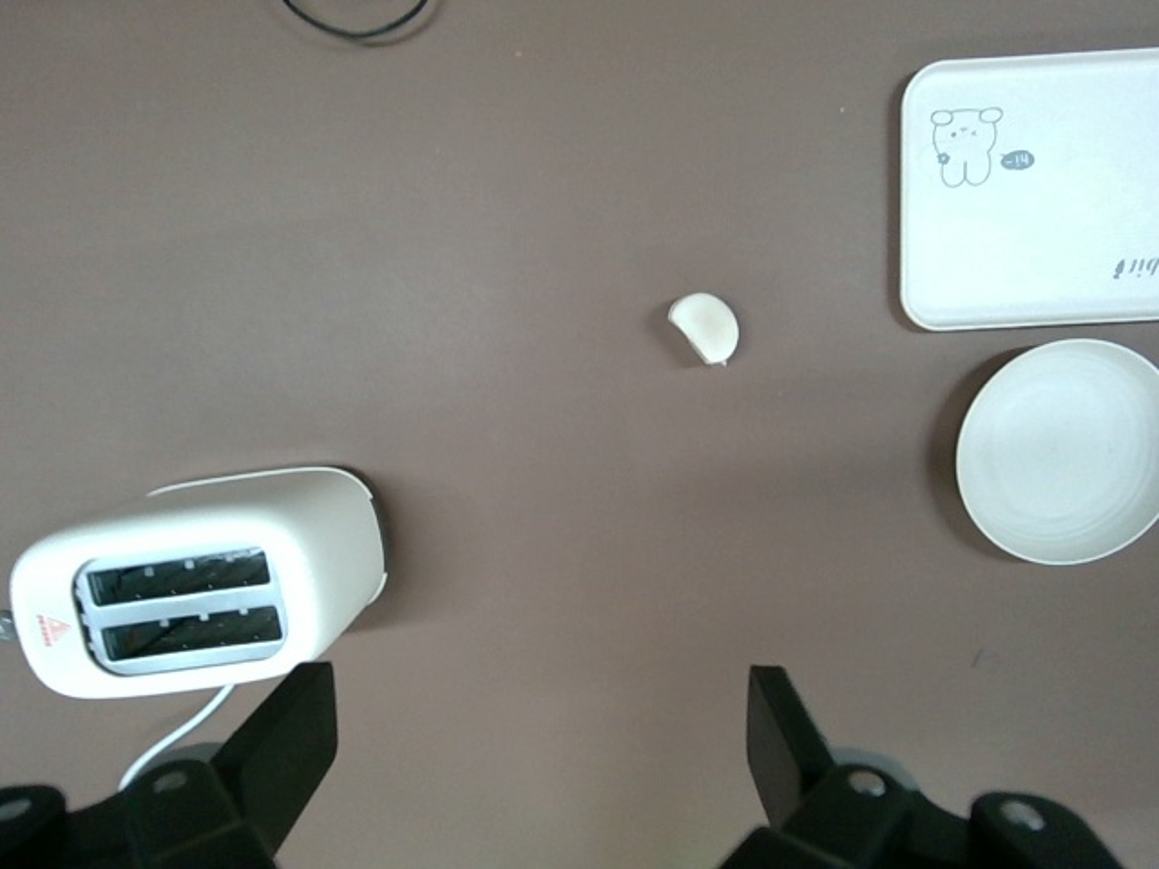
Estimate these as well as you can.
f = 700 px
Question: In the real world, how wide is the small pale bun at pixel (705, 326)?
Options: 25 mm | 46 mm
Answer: 46 mm

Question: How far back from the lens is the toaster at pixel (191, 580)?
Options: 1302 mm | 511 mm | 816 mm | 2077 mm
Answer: 511 mm

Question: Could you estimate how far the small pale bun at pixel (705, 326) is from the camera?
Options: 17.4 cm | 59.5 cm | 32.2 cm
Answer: 59.5 cm

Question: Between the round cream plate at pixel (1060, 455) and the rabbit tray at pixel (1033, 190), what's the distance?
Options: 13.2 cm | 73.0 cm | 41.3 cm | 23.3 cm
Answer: 23.3 cm

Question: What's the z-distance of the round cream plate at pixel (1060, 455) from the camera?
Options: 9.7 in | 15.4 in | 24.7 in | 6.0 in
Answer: 24.7 in

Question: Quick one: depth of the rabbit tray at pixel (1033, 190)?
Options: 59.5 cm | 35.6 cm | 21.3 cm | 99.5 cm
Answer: 59.5 cm

